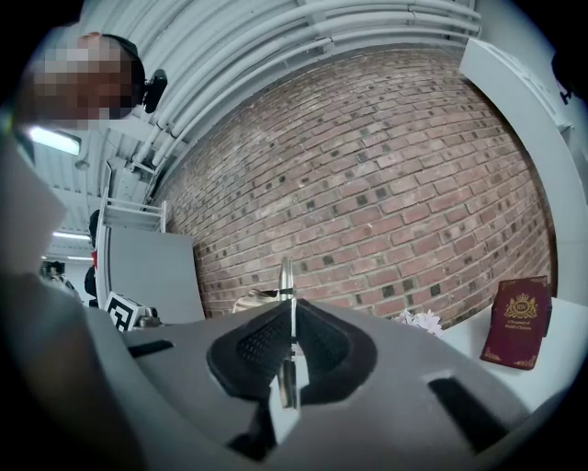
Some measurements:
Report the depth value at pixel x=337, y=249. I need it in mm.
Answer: The depth is 516 millimetres.
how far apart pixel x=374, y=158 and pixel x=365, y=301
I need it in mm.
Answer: Close to 566 millimetres.
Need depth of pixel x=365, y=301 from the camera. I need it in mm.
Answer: 453 millimetres from the camera.
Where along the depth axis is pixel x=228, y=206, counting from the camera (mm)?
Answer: Approximately 781 millimetres.
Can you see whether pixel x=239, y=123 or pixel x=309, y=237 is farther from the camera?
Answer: That would be pixel x=239, y=123.
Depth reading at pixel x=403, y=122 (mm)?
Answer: Roughly 430 millimetres from the viewpoint.
